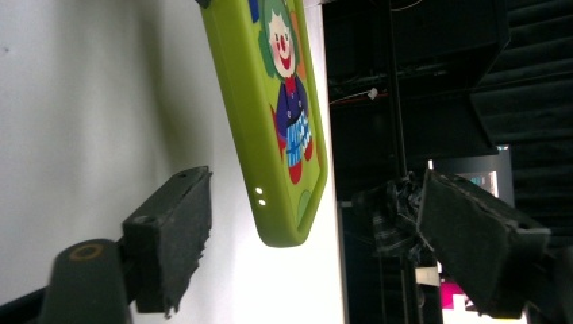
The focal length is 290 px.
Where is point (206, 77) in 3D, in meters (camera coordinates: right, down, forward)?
(-0.046, -0.050, 0.170)

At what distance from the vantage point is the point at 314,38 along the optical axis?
0.390m

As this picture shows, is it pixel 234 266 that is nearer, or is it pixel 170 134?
pixel 170 134

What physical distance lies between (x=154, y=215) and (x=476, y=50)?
3.886 feet

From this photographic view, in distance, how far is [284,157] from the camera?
0.106 m

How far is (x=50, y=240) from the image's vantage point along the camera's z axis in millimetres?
90

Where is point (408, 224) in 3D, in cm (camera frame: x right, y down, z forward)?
(43.3, 21.8, 103.0)

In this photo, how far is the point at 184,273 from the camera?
0.243ft

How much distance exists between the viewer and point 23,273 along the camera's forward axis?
8.4 centimetres

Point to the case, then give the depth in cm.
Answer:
[284, 155], 10.6 cm

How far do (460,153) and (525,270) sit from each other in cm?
134.4

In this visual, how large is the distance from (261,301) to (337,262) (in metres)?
0.230

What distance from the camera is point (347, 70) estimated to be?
46.77 inches

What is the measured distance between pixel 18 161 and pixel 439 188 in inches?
4.95

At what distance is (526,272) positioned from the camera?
2.69 inches

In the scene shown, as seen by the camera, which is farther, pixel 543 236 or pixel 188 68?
pixel 188 68

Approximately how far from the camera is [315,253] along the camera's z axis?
1.076ft

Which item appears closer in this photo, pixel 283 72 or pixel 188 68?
pixel 283 72
